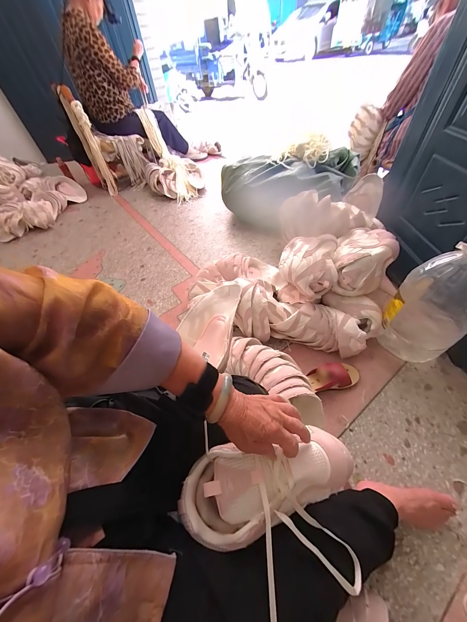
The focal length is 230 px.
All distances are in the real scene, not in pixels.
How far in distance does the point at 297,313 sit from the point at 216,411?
1.737ft

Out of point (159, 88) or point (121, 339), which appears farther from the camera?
point (159, 88)

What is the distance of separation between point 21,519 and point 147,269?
1.14 meters

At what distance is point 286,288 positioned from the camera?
0.92 meters

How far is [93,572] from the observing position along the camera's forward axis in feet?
0.65

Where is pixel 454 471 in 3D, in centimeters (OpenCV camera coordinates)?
(57.7, 41.8, 59.0)

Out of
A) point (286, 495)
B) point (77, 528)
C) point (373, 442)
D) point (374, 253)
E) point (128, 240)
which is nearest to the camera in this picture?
point (77, 528)

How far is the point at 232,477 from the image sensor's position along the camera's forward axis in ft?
1.03

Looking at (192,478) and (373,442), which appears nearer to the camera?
(192,478)

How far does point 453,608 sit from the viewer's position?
46.3cm

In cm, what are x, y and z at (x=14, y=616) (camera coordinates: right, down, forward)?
(-12.8, 17.9, 13.2)

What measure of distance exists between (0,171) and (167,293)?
1.55 meters

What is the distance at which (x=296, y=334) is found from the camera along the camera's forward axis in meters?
0.78

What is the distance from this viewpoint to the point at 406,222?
2.925 ft

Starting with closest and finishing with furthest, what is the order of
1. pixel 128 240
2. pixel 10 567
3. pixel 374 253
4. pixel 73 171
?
pixel 10 567, pixel 374 253, pixel 128 240, pixel 73 171

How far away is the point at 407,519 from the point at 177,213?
1.70 metres

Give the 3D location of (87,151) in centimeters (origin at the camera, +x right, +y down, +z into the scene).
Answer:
(-100.4, -110.0, 156.1)

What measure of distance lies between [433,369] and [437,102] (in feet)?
2.76

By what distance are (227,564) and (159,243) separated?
134.2cm

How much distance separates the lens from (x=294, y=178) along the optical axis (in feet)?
3.77

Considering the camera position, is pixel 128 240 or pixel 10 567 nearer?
pixel 10 567

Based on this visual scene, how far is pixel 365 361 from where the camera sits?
78.7 centimetres

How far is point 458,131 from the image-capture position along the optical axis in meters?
0.65
